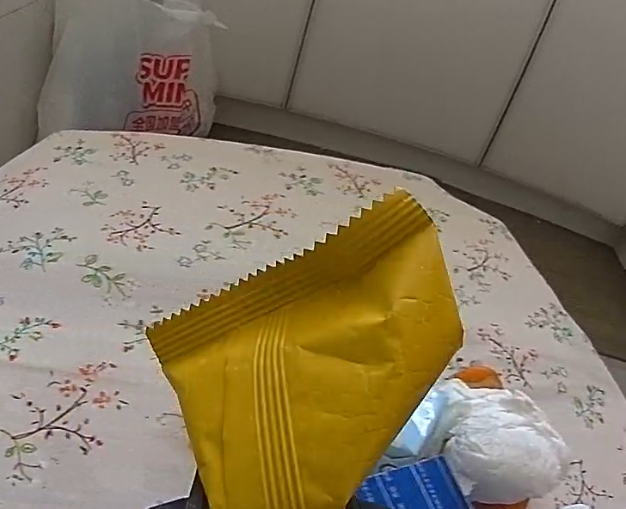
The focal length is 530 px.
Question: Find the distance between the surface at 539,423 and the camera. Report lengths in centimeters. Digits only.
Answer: 26

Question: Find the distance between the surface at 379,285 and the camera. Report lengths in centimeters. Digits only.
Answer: 10

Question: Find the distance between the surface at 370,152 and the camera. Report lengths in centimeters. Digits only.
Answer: 108

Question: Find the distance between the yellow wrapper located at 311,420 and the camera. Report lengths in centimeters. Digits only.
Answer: 9

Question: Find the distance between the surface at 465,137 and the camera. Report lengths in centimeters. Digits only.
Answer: 102

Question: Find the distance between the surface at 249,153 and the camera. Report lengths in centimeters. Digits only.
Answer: 49

